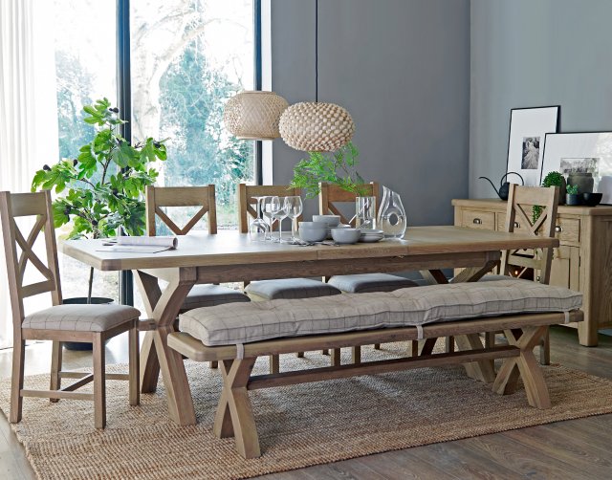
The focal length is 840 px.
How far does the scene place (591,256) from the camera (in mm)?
4879

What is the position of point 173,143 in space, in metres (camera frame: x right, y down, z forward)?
(-0.94, -0.68, 5.96)

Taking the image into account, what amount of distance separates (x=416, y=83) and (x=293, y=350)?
405 centimetres

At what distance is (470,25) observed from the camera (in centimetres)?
682

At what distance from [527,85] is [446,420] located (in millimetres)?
3462

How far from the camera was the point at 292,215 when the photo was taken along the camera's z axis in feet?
12.6

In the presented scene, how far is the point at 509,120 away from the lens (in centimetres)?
637

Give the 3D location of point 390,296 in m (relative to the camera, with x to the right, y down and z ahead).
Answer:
(0.34, 0.23, 3.41)

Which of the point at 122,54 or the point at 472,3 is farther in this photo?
the point at 472,3

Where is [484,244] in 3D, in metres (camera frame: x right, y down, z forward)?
(0.82, 0.02, 3.83)

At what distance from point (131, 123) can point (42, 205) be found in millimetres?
2211

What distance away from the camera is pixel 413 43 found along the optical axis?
6621 mm

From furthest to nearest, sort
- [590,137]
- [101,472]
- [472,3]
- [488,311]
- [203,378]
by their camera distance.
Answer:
[472,3], [590,137], [203,378], [488,311], [101,472]

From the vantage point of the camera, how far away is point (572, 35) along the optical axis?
571 cm

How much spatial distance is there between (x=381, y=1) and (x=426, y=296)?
3.68 m

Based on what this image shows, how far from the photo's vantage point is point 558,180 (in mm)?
5203

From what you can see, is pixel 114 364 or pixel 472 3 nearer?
pixel 114 364

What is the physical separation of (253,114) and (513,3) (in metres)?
3.19

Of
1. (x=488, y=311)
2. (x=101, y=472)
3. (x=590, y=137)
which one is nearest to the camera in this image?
(x=101, y=472)

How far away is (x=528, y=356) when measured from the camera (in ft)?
12.0

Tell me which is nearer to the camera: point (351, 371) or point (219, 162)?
point (351, 371)

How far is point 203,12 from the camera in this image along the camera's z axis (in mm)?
5969

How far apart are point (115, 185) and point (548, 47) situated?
3.18m
